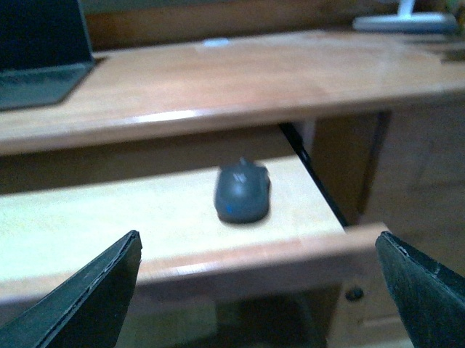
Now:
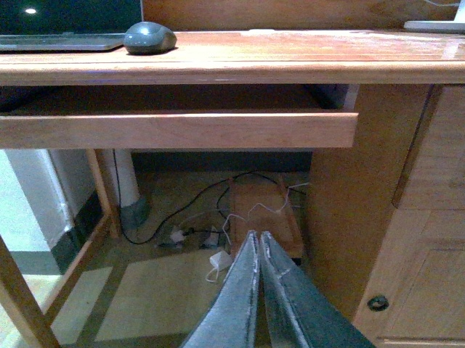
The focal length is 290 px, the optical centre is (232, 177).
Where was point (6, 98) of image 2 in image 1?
out of view
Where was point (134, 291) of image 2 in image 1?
hidden
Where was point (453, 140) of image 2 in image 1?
[405, 153]
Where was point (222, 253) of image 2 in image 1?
hidden
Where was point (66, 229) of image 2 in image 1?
hidden
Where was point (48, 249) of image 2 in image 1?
hidden
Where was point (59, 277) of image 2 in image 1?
hidden
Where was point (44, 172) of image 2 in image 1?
hidden
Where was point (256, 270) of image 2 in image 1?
on the gripper
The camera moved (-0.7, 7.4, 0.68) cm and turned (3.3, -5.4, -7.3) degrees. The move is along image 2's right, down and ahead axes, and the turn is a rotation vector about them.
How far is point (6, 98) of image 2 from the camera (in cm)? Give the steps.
Match in image 1: out of view, so can't triangulate
Depth ≈ 37.8 cm
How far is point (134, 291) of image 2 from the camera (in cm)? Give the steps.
Match in image 1: hidden, so can't triangulate
Depth ≈ 103.0 cm
